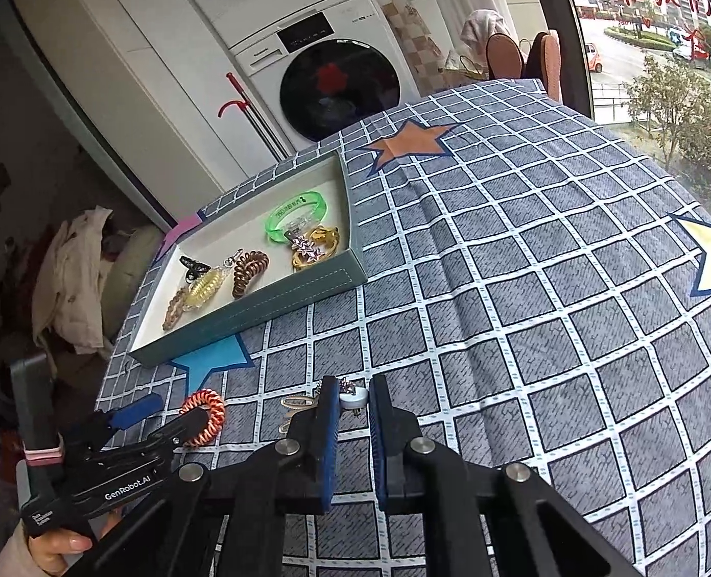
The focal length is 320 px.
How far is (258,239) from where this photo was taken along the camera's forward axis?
36.6 centimetres

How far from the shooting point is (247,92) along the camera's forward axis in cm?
105.4

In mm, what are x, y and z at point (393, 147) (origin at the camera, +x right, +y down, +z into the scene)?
(50, -186, 383)

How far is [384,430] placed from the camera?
0.08m

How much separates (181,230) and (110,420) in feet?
1.55

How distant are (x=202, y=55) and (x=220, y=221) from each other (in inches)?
43.14

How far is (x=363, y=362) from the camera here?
0.657 feet

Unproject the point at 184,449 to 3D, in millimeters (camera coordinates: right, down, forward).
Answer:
(-145, 135, 212)

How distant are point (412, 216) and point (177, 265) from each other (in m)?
0.35

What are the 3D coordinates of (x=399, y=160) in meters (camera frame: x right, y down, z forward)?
(0.053, -0.153, 0.351)

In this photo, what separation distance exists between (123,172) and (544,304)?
1363mm

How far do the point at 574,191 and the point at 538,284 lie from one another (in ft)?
0.36

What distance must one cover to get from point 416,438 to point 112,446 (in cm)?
39.1

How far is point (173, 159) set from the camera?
3.121 feet

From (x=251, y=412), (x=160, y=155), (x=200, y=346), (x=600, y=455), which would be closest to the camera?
(x=600, y=455)

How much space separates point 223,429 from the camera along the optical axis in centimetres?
20.8

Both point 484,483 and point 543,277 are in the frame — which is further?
point 543,277

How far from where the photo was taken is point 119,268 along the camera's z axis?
36.76 inches

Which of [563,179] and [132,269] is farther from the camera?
[132,269]

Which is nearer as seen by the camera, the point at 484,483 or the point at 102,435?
the point at 484,483

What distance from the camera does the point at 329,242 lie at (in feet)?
0.95

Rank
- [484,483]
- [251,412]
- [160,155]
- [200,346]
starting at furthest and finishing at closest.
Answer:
[160,155] → [200,346] → [251,412] → [484,483]

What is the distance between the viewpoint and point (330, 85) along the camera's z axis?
1.09 metres
